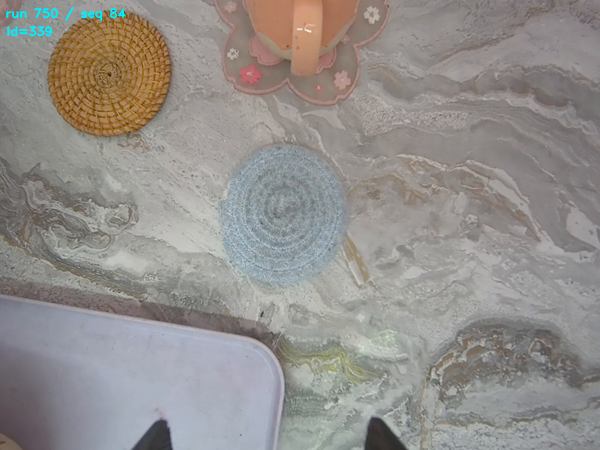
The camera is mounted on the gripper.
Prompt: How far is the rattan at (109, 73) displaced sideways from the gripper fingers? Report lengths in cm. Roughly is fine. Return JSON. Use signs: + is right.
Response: {"right_cm": -14}

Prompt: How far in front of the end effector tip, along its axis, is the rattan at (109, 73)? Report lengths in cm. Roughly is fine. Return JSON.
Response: {"answer_cm": 26}

